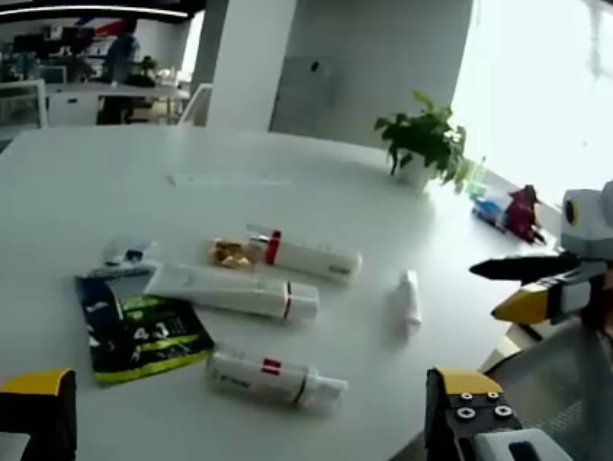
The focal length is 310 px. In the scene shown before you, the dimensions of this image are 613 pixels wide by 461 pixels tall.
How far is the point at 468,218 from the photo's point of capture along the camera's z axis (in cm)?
99.8

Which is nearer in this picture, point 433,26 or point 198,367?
point 198,367

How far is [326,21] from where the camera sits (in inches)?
121.85

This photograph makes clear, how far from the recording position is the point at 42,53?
9.560 feet

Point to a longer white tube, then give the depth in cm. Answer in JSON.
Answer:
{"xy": [234, 294], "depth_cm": 31.6}

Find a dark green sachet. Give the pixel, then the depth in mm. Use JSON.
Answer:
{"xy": [143, 329], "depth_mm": 253}

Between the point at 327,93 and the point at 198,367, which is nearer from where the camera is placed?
the point at 198,367

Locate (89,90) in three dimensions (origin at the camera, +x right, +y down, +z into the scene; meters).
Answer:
(-1.623, -1.113, 1.766)

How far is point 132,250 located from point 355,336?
0.297m

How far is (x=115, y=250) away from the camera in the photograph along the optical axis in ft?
1.122

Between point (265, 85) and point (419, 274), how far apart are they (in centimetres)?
293.5

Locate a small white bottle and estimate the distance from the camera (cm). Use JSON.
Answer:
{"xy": [408, 300], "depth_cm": 38.7}

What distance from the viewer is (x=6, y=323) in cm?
18.2

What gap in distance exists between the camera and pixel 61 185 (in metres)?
0.446

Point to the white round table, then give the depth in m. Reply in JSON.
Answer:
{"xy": [29, 277], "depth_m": 0.245}

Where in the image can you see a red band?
(272,246)

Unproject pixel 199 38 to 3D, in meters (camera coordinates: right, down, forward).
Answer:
(-1.039, -2.051, 2.666)

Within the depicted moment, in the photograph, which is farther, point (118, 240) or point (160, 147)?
point (160, 147)

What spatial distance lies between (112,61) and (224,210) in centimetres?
364.0

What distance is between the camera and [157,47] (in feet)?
16.379

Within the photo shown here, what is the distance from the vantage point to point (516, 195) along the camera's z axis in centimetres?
107.3

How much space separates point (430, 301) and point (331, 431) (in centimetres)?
28.9

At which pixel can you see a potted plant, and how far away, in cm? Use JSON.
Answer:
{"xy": [424, 138], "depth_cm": 102.9}
